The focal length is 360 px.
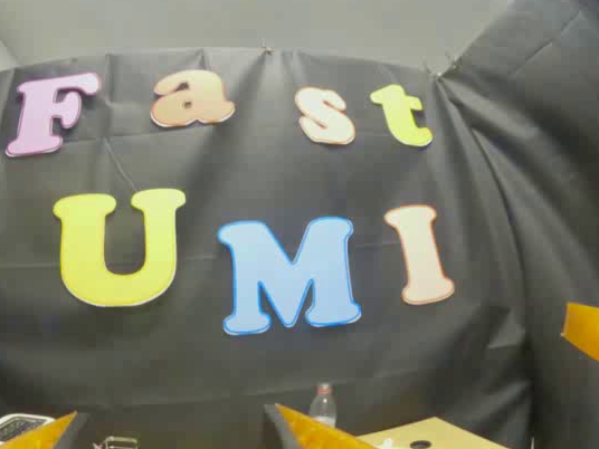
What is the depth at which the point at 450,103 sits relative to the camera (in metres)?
1.242

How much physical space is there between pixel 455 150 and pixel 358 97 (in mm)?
406

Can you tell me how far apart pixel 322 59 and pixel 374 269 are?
86.4 cm

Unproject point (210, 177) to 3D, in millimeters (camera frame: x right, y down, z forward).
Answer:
(-241, -152, 965)

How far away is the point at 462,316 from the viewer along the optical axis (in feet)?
3.385

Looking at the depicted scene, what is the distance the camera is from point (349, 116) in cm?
116.7

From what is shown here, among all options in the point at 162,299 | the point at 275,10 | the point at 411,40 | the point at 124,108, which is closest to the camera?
the point at 162,299

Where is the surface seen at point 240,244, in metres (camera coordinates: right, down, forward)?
(-0.153, 0.058, 0.928)

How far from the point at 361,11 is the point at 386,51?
0.469m

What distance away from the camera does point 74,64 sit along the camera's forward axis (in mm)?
963

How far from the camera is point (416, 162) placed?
1175 mm

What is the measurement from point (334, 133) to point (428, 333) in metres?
0.742

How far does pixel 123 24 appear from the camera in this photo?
1992 millimetres

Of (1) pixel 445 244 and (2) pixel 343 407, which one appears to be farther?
(1) pixel 445 244

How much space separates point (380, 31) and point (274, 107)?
6.536 feet

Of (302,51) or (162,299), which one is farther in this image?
(302,51)

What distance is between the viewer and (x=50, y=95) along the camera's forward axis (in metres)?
0.895

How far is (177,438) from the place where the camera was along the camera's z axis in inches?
28.50

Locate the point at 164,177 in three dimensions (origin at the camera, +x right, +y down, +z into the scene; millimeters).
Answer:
(-361, -154, 922)

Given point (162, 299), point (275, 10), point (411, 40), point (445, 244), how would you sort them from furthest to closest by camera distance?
point (411, 40), point (275, 10), point (445, 244), point (162, 299)

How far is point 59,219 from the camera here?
0.788 meters

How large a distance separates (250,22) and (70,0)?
1.292 m

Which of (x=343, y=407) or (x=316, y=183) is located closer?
(x=343, y=407)
